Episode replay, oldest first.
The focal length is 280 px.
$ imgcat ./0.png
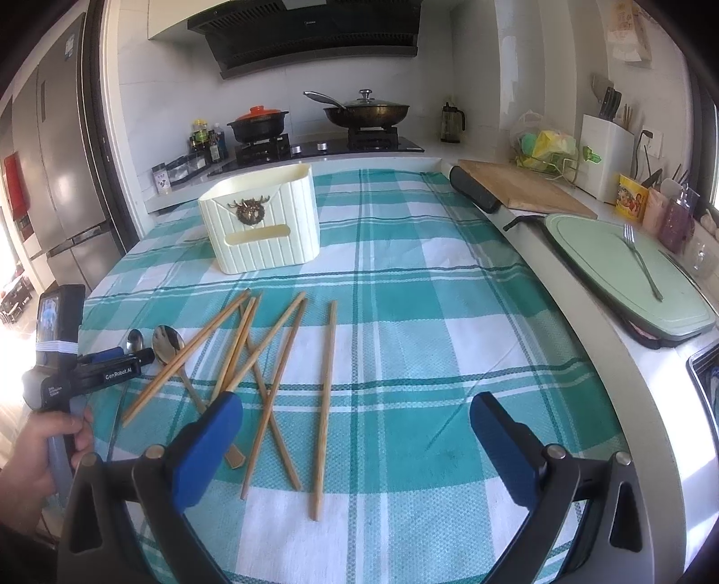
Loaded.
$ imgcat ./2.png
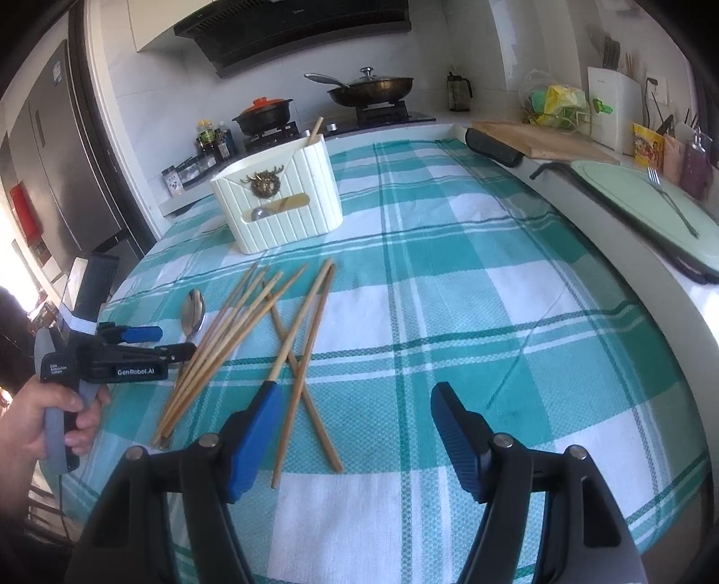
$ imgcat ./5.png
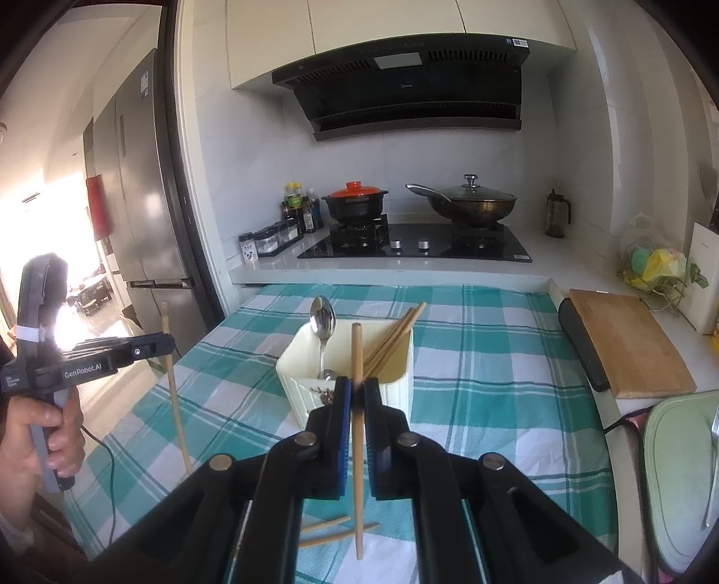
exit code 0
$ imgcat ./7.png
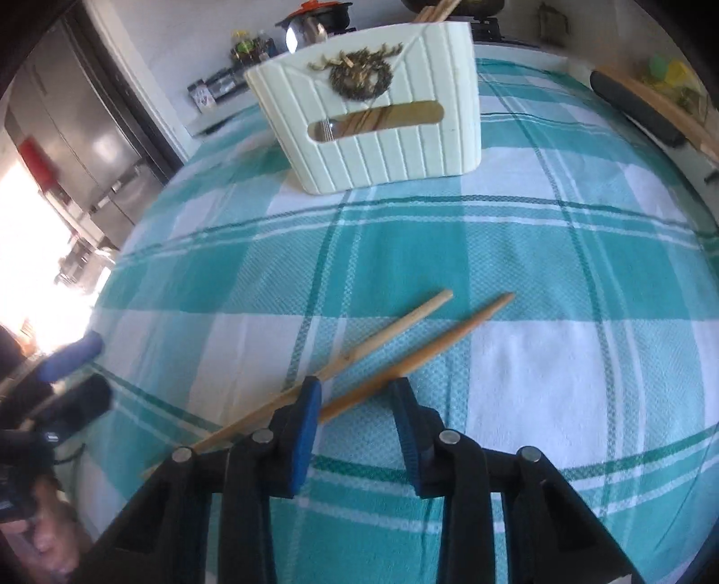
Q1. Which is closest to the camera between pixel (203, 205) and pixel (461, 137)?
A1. Pixel (461, 137).

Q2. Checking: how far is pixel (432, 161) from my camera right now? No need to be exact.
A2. 18 cm.

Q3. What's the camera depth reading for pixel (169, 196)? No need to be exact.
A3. 38 cm.

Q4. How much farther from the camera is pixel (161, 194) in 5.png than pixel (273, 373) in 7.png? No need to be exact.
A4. 64 cm.

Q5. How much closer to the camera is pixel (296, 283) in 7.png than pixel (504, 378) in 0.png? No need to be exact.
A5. 5 cm.

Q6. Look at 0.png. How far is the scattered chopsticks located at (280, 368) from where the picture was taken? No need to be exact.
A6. 25 cm.

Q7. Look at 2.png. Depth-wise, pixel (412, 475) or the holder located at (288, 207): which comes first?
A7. Pixel (412, 475).

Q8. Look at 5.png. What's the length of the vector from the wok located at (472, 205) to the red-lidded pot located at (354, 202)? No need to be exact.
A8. 40 cm.

